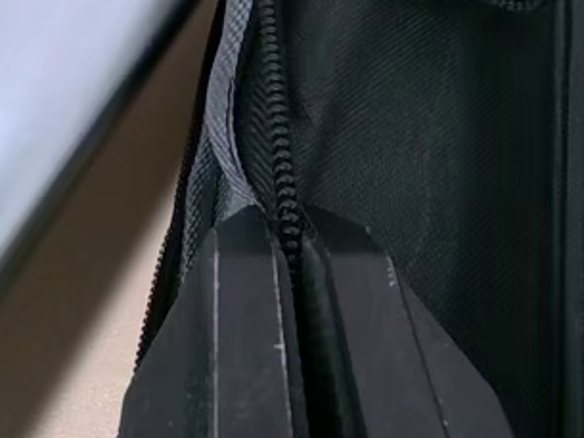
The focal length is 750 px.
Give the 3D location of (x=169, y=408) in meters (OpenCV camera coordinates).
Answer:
(-0.010, 0.016, 0.064)

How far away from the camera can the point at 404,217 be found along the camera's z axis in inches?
4.47

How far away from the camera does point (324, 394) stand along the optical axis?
0.229 feet

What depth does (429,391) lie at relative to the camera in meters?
0.07

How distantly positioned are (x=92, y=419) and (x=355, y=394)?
0.252ft

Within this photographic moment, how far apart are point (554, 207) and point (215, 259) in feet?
0.19

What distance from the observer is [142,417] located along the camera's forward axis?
63 mm

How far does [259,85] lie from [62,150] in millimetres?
50

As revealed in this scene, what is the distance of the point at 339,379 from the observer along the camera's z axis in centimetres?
6.8

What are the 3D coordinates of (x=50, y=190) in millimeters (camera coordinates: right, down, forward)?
(-43, -5, 132)

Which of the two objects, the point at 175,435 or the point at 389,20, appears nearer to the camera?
the point at 175,435

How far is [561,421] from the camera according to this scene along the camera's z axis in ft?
0.32

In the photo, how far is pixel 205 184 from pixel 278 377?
4.8 centimetres

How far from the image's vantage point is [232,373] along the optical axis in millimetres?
65

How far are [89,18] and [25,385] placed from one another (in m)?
0.07

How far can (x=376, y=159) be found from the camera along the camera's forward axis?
0.386 feet

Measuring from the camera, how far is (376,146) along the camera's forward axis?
11.8 centimetres

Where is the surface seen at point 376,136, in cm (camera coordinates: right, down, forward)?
(1.3, -1.3, 11.9)

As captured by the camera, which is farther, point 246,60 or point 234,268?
point 246,60

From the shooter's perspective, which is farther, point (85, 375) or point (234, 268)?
point (85, 375)
